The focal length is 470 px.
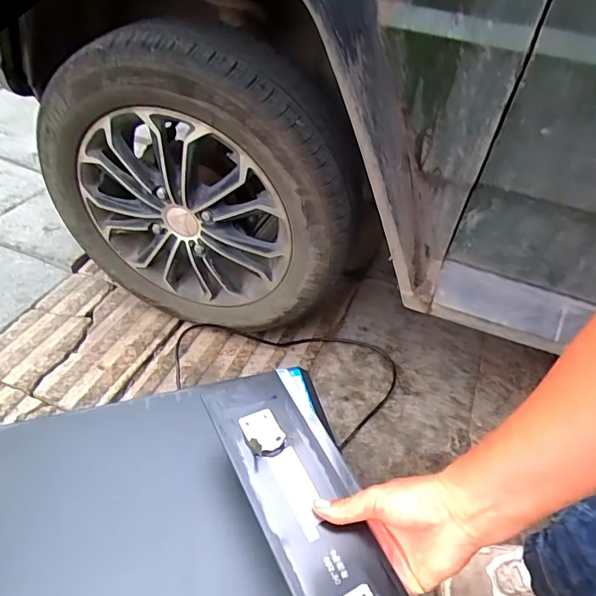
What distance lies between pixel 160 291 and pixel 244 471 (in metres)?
0.651

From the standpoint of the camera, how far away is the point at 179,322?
102.0cm

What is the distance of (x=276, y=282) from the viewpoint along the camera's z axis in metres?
0.838

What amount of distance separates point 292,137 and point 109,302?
642 millimetres

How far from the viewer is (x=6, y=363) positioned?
943mm

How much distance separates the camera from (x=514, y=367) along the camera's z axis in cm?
96.7

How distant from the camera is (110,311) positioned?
3.423 ft

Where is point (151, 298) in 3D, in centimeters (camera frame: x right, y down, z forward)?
(-31.1, 0.1, 99.7)

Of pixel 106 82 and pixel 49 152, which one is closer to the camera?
pixel 106 82

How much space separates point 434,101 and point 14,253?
1131 mm

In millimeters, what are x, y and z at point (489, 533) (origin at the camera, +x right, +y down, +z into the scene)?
(134, 165, 328)

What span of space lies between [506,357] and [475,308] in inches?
12.56

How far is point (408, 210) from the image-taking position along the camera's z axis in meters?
0.674

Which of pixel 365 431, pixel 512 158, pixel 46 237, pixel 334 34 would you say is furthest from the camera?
pixel 46 237

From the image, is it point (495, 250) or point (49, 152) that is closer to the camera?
point (495, 250)

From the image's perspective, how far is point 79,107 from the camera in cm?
75.9

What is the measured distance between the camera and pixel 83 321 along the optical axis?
1024 millimetres

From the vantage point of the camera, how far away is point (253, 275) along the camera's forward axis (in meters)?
0.856

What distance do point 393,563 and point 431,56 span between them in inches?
21.17

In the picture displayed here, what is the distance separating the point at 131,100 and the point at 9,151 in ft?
4.265

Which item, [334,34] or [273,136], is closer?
[334,34]

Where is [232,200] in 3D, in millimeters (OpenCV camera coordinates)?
(-108, -161, 776)

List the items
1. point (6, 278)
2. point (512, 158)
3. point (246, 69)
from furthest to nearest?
point (6, 278), point (246, 69), point (512, 158)
